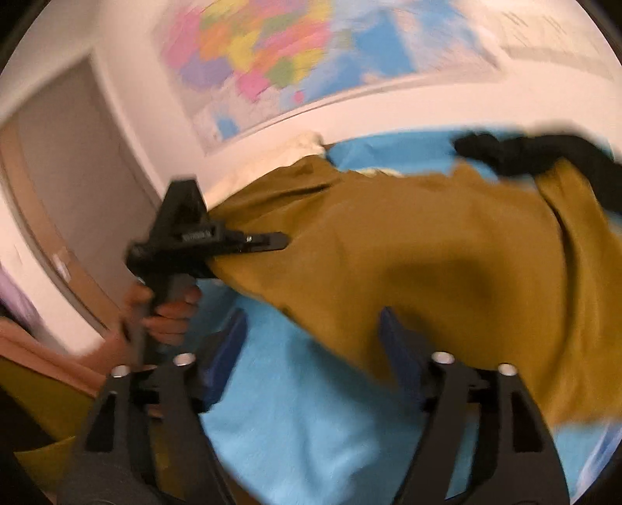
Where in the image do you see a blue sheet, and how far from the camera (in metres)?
[311, 407], 0.136 metres

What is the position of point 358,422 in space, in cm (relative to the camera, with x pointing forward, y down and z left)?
(11.8, 10.3, -2.8)

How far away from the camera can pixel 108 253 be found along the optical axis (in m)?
1.01

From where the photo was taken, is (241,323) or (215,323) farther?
(215,323)

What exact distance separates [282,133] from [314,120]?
10.9 cm

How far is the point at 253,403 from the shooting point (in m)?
0.15

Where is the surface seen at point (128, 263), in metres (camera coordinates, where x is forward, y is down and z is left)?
(0.189, 0.011, 0.183)

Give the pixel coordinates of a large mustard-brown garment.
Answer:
(427,241)

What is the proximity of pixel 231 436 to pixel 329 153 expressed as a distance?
52.5 cm

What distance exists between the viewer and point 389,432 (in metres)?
0.11

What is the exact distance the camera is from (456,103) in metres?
0.29

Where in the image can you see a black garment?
(536, 155)

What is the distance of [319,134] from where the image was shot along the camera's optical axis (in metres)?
0.50

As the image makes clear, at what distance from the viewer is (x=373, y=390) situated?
131mm

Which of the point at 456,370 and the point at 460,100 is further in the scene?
the point at 460,100

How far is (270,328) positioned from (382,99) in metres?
0.42

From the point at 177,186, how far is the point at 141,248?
8.9 centimetres

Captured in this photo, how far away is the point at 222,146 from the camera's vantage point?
71.5 centimetres

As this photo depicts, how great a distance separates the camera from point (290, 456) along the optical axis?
0.359ft

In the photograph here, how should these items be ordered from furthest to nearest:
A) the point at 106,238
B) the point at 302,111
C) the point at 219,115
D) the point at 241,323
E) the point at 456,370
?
the point at 106,238 > the point at 219,115 > the point at 302,111 > the point at 241,323 > the point at 456,370
